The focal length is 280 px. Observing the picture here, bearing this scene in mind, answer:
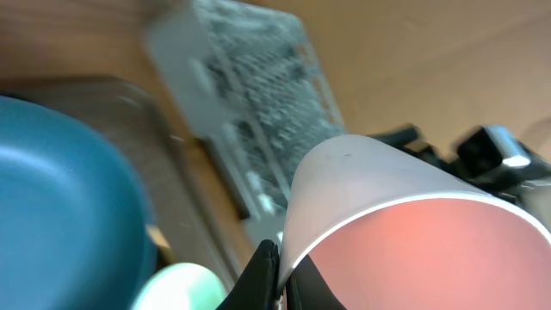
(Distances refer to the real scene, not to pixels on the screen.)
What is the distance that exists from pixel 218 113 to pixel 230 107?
0.84 inches

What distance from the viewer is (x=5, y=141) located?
0.215 m

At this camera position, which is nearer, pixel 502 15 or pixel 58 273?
pixel 58 273

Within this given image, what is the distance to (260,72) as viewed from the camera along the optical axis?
524 millimetres

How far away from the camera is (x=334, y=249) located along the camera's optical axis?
13.3 cm

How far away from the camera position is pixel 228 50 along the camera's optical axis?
0.441 meters

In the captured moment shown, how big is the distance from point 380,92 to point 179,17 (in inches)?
26.20

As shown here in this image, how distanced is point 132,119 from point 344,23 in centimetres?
69.9

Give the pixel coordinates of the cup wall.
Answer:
(388, 214)

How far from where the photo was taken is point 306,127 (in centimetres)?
66.0

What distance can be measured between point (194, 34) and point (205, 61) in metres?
0.035

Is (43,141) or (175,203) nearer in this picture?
(43,141)

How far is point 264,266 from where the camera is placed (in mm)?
72

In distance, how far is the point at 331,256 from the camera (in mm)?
131

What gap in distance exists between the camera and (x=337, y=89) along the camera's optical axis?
0.889m

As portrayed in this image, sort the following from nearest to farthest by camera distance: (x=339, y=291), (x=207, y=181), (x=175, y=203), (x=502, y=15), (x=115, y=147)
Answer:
(x=339, y=291) < (x=115, y=147) < (x=175, y=203) < (x=207, y=181) < (x=502, y=15)

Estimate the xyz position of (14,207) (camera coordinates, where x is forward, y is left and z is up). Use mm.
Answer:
(215, 205, -41)

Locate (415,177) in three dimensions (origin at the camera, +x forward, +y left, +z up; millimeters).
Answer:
(75, -37, -6)
